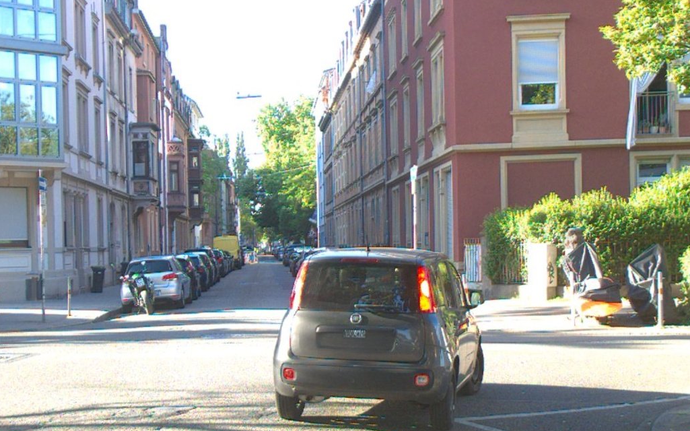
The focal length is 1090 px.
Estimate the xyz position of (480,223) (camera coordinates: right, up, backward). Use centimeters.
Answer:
(377, -23, -3050)

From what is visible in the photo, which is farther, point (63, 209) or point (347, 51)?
point (347, 51)

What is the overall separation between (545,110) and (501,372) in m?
18.1

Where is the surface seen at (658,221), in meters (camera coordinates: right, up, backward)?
(7.33, -0.16, -25.81)

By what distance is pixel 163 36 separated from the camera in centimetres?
7373

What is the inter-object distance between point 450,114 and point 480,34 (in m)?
2.40

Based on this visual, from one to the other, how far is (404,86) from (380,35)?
332 inches

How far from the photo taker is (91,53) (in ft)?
139

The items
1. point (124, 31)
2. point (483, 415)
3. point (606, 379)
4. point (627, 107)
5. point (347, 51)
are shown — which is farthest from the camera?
point (347, 51)

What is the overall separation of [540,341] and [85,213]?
26.8 meters

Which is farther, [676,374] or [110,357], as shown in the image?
[110,357]

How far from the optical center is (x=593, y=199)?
2614 cm

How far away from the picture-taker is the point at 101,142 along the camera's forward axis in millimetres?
44362

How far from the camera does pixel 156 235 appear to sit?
64.8m

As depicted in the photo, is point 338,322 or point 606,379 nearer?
point 338,322

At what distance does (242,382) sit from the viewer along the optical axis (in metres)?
12.3

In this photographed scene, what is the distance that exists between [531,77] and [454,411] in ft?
73.6

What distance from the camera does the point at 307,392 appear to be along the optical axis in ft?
31.0

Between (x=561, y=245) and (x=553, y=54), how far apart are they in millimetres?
6502

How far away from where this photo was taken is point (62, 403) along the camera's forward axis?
35.9ft

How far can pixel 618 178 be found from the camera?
30.2 meters

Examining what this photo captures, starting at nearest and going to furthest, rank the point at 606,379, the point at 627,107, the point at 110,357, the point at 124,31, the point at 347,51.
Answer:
the point at 606,379, the point at 110,357, the point at 627,107, the point at 124,31, the point at 347,51

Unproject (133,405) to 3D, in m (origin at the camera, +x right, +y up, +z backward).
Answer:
(-2.09, -1.79, -10.63)
